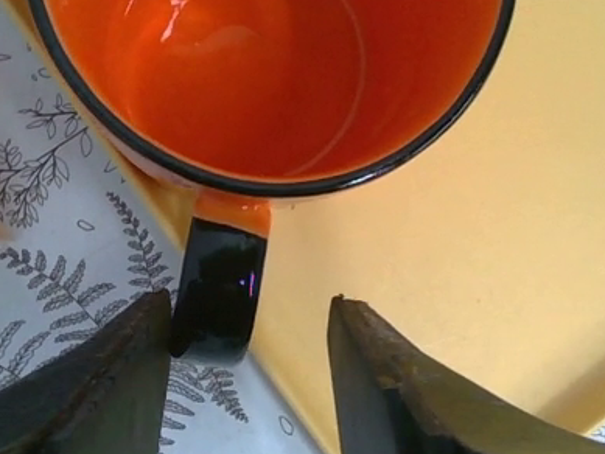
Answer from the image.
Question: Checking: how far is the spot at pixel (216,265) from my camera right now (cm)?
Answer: 12.5 centimeters

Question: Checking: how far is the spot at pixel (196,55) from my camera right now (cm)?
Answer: 19.5 centimeters

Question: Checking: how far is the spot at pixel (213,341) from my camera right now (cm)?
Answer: 12.8 centimeters

